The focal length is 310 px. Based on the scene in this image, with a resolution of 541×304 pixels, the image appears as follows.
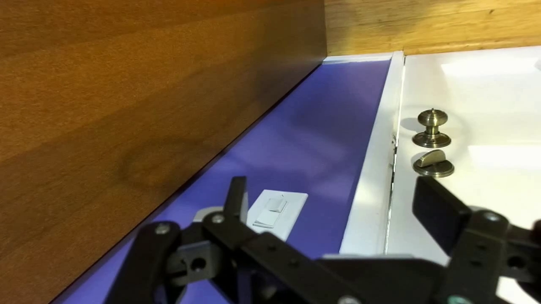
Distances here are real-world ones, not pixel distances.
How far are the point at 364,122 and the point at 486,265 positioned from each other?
0.682 meters

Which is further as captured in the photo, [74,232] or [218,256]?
[74,232]

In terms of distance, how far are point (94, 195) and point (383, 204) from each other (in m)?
0.393

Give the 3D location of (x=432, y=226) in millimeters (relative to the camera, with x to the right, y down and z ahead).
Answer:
(74, 34, 144)

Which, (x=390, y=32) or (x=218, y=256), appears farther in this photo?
(x=390, y=32)

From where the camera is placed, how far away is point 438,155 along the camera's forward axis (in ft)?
1.712

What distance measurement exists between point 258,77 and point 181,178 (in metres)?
0.387

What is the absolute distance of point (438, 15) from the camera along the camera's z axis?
125.4cm

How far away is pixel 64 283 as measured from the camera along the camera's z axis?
37.1 centimetres

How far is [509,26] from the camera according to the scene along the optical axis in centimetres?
119.1

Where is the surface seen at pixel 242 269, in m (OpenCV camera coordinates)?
(-0.009, 0.035, 0.094)

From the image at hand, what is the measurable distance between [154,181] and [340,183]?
304 mm

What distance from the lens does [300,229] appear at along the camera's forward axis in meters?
0.432

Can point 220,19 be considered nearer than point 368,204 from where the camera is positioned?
No

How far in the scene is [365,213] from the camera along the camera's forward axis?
0.429m

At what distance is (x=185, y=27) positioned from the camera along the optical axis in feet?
1.793

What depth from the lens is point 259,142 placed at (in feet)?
2.373
